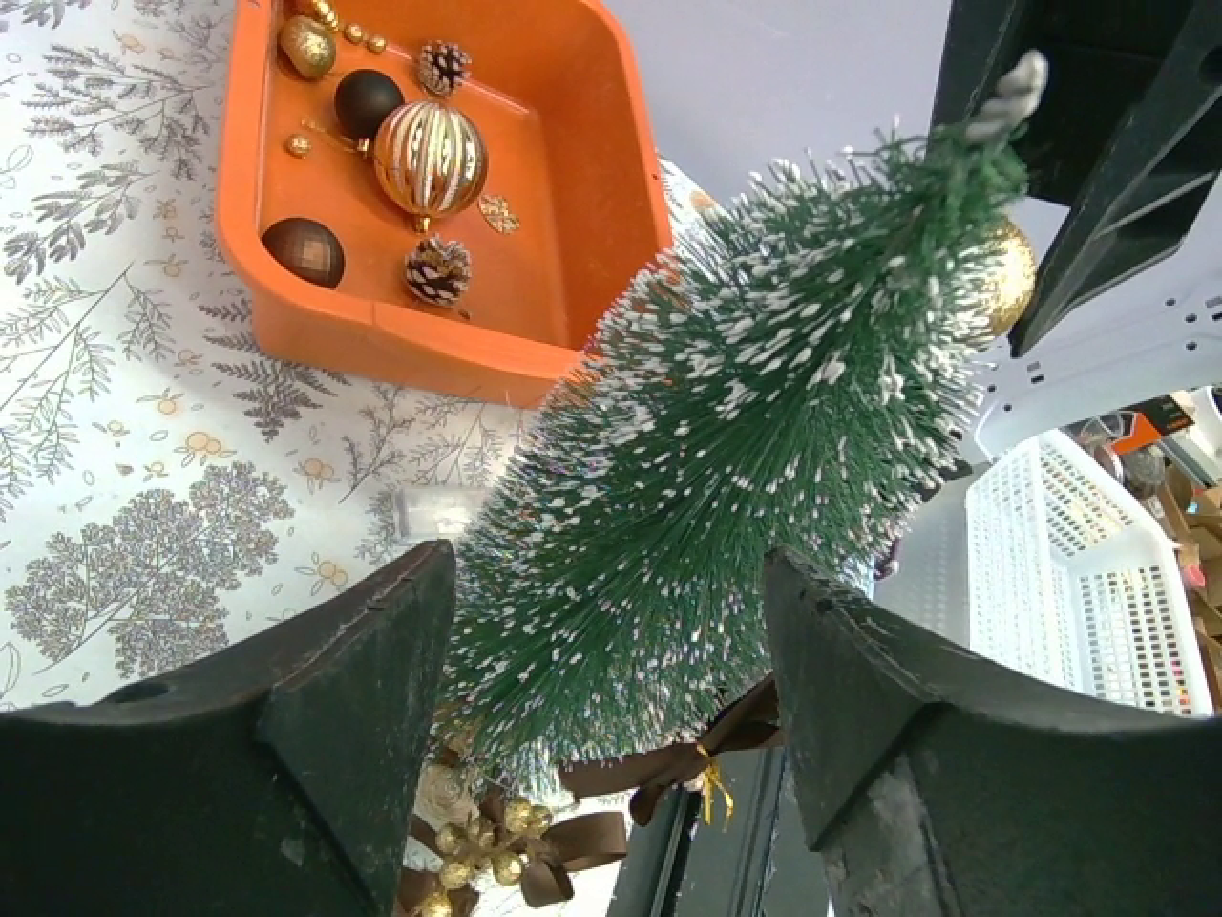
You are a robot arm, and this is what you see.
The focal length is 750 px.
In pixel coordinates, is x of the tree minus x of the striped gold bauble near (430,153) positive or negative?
positive

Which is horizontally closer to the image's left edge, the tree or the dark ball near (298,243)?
the dark ball

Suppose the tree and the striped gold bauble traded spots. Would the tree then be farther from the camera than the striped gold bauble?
yes

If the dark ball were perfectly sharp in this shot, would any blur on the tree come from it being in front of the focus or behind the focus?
in front of the focus

